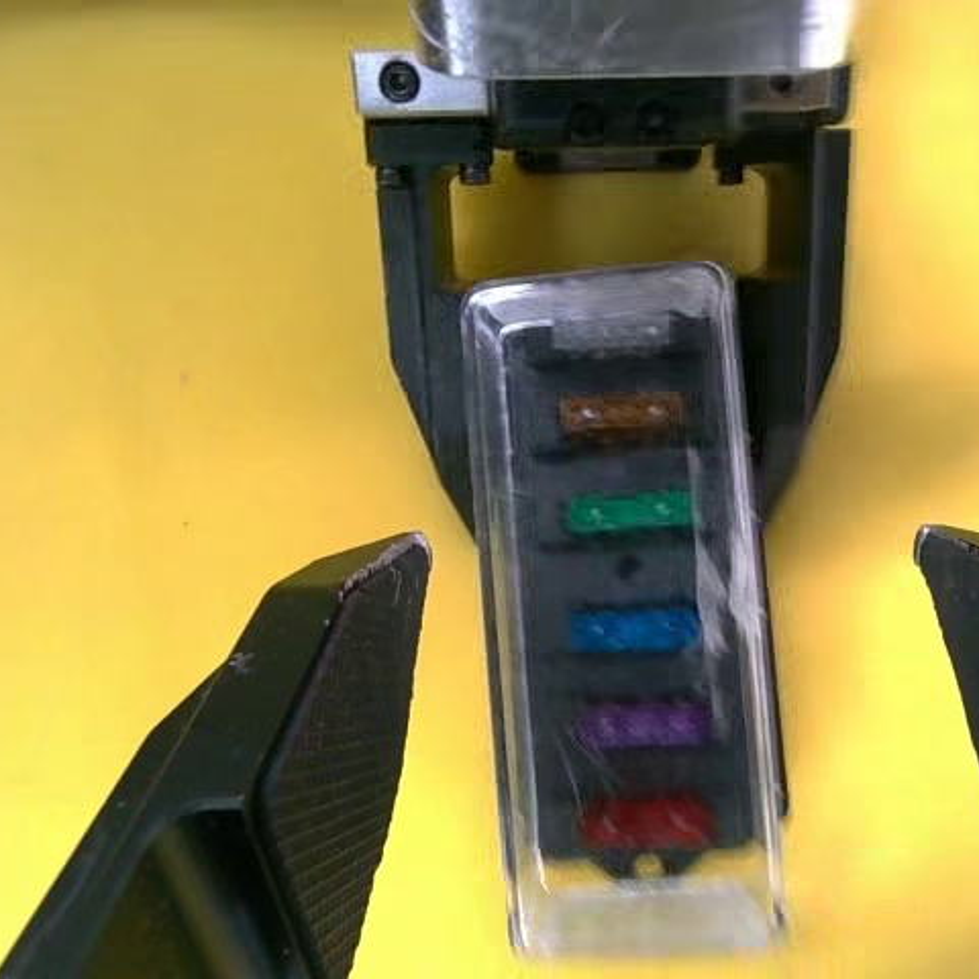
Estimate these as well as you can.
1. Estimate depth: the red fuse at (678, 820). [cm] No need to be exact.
12 centimeters
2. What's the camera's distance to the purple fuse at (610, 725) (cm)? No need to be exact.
12 centimeters
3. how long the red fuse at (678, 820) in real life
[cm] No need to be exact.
2 centimeters
